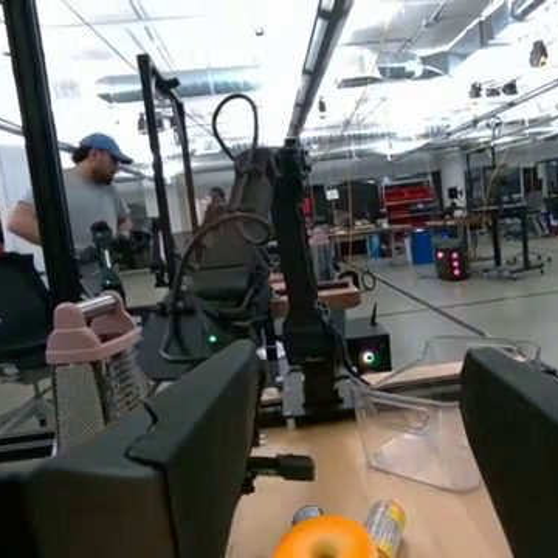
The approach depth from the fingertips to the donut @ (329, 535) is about 21 cm.
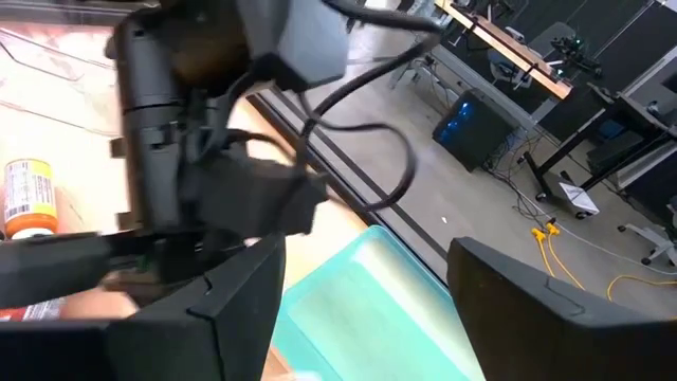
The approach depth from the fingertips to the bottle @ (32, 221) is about 17 cm.
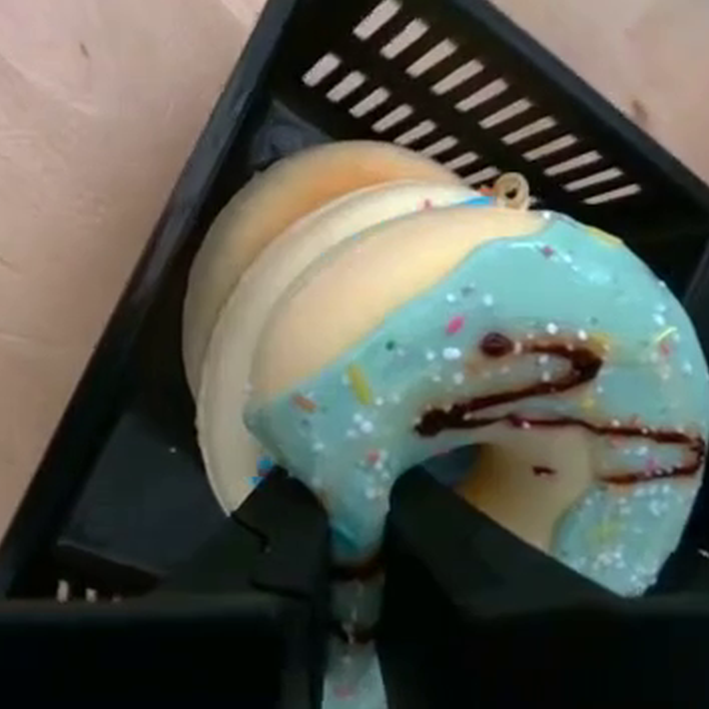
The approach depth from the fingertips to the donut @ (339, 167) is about 4 cm.
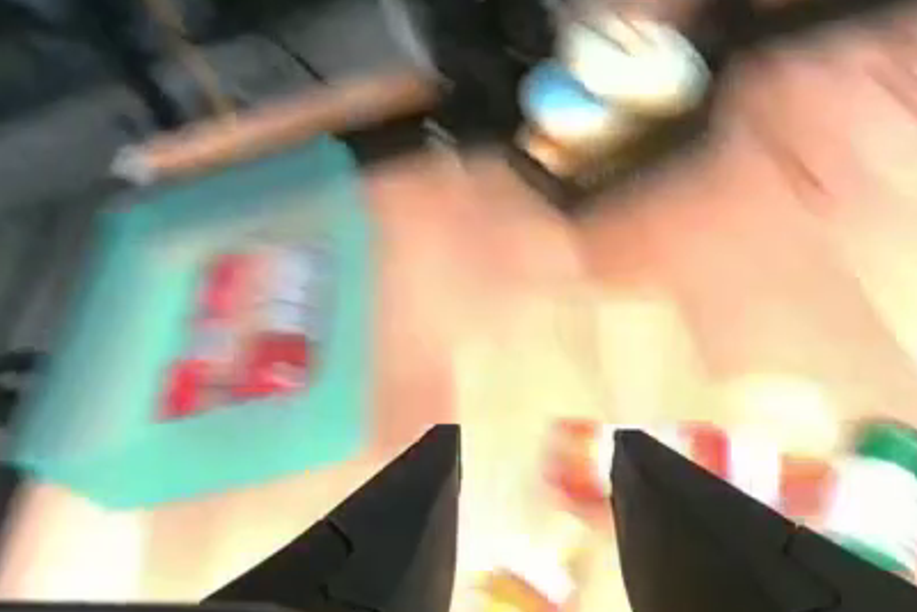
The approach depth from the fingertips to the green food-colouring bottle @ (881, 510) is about 15 cm.
